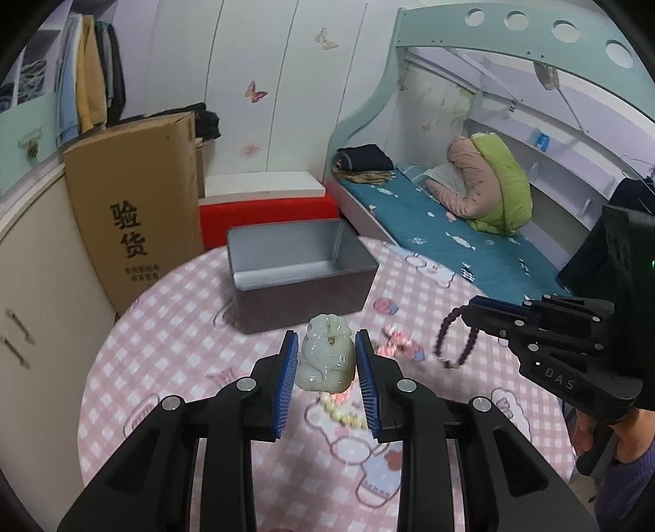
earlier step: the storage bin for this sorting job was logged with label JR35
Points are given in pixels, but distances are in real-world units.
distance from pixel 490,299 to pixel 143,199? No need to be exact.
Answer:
88 centimetres.
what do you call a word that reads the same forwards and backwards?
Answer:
a word like that is called a palindrome.
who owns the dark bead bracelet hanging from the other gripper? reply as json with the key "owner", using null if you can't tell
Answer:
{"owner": null}
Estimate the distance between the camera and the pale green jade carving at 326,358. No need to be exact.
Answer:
12 centimetres.
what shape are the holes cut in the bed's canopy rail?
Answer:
round circles
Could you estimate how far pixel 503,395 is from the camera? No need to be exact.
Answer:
22 centimetres.
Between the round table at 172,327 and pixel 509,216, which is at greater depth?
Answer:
Pixel 509,216.
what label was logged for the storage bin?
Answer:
it was JR35
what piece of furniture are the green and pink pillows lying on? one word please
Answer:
bed
